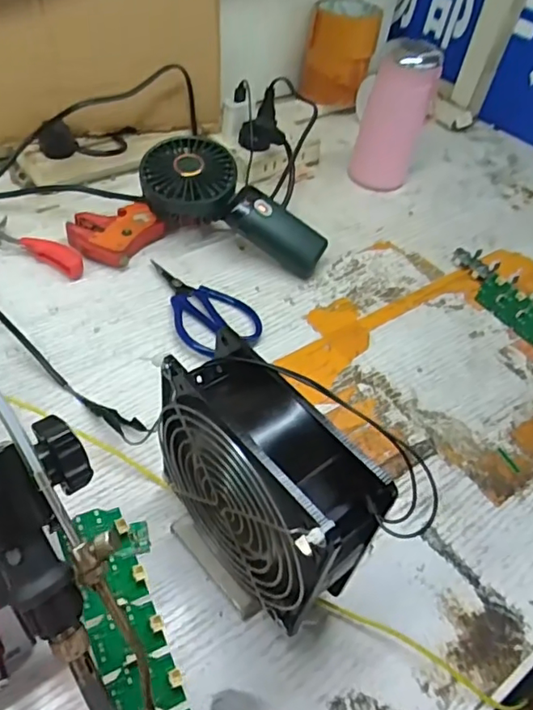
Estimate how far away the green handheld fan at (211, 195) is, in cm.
52.0
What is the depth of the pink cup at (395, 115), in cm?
60.6
